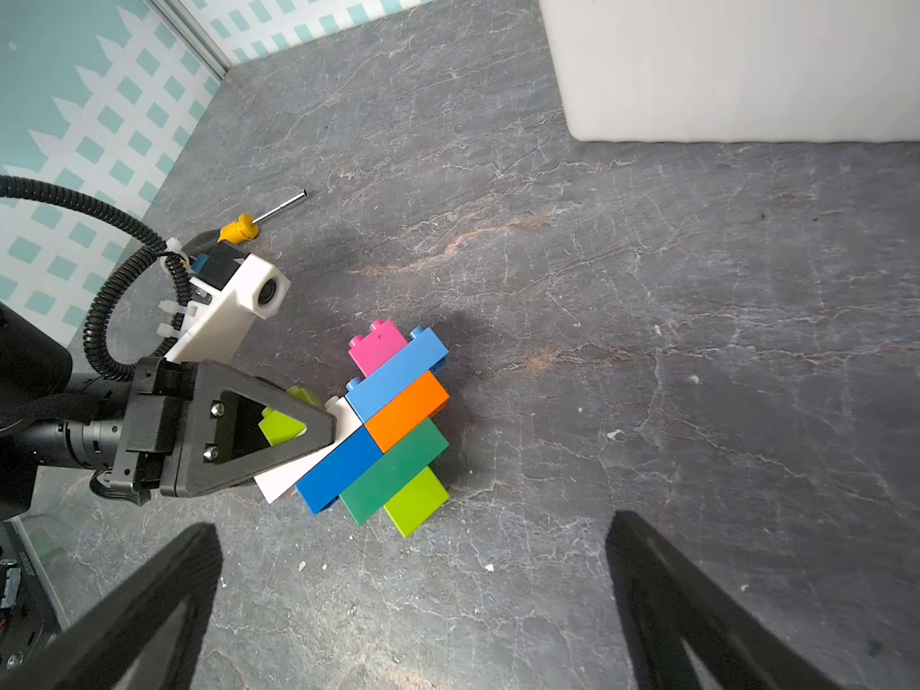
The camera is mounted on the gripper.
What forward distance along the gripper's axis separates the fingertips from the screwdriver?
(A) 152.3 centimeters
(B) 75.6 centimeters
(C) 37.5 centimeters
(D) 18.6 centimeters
(C)
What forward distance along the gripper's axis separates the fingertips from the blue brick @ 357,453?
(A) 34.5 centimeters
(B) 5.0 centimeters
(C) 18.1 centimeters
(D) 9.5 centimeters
(D)
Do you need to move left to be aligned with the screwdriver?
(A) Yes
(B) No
(A)
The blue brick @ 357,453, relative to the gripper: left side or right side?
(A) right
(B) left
(B)
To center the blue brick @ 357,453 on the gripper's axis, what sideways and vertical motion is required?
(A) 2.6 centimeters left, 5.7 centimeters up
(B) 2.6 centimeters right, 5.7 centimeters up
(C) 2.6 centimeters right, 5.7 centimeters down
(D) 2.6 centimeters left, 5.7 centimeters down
(D)
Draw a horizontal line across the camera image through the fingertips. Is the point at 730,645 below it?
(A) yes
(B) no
(A)
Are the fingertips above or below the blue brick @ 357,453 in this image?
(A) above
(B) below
(B)
